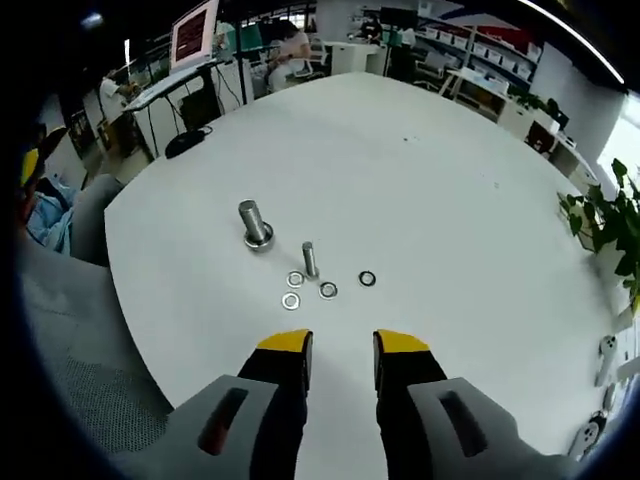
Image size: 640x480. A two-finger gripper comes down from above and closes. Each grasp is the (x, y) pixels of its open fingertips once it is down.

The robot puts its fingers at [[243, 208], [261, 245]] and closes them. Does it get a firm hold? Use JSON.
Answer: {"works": true}

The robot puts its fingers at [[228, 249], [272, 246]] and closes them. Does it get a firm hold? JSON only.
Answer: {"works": false, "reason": "misses"}

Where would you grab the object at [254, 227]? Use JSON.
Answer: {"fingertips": [[231, 242], [275, 208]]}

